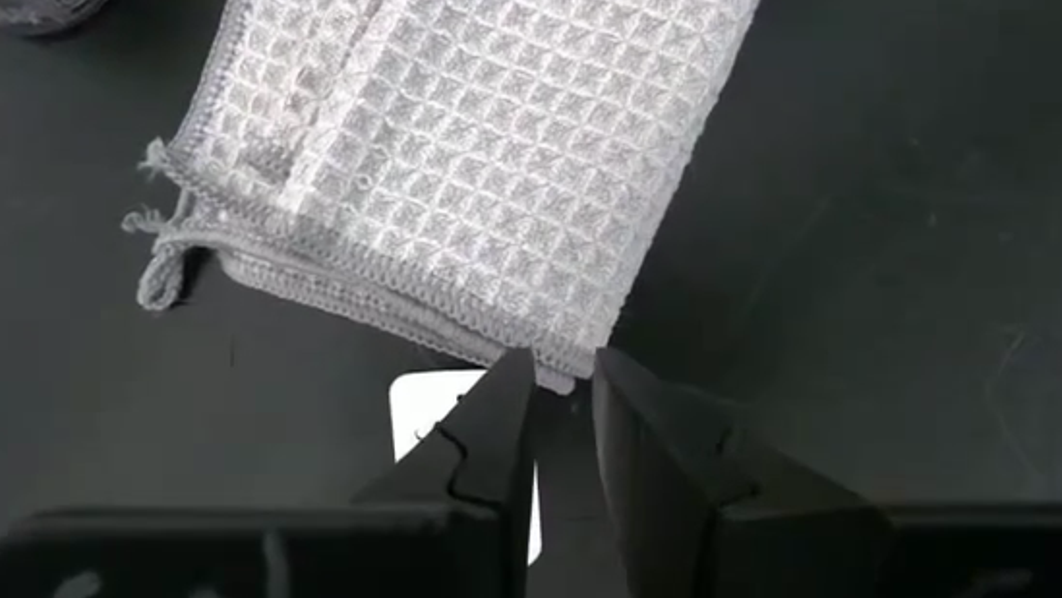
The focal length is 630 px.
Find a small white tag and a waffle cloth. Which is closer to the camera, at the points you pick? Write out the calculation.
Small white tag: at (428, 391), depth ≈ 16.2 cm
Waffle cloth: at (428, 151), depth ≈ 13.5 cm
Compare the depths: 13.5 < 16.2
Answer: waffle cloth
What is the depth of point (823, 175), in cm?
15.7
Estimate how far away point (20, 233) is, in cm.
16.6
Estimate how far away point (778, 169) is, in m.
0.158
